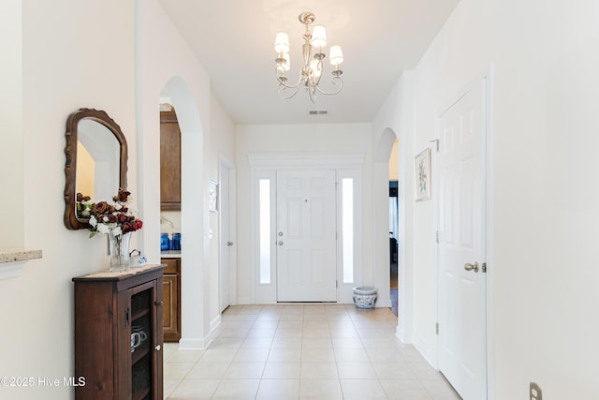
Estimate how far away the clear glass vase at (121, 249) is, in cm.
189.3
